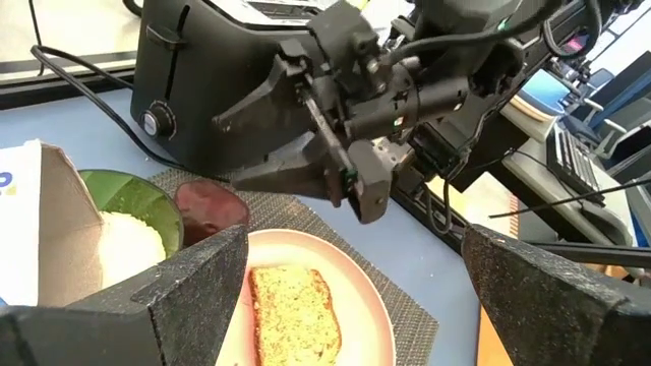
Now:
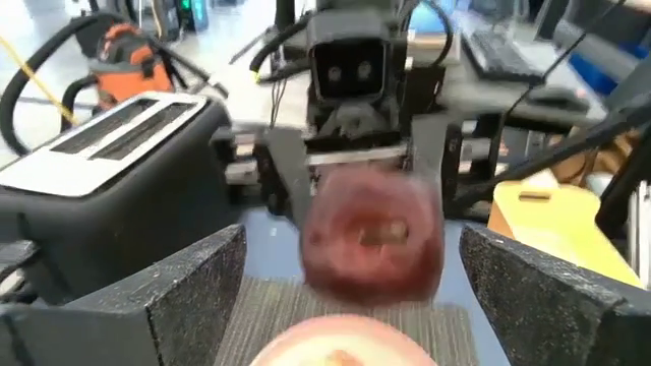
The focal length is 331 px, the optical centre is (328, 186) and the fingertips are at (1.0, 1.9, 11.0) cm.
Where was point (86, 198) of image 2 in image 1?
[237, 24]
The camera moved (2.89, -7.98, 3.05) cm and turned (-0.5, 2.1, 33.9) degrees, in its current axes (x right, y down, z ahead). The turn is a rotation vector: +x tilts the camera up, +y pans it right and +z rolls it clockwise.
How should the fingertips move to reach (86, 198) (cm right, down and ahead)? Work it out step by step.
In image 1: (237, 24)
Lens distortion: small
Without the rotation = (237, 24) rotated by (0.5, -2.1, -33.9) degrees = (147, 101)
Parallax in y = 101 - 198 = -97 px
Pixels from centre = 101 - 186 = -85 px
Depth = (focal length * move down - pixels from centre * move ahead) / parallax = (331 * (-7.98) - (-85) * 3.05) / (-97) = (-2641.38 - (-259.25)) / (-97) = -2382.13 / (-97) = 24.6 cm
Right of the camera ≈ -18.2 cm
Down from the camera ≈ 1.0 cm
From the fingertips = (right, down, depth) - fingertips = (-18.2, 1.0, 24.6) - (1.0, 1.9, 11.0) = (-19.2, -0.9, 13.6) cm
Is that point where the fingertips would close? no
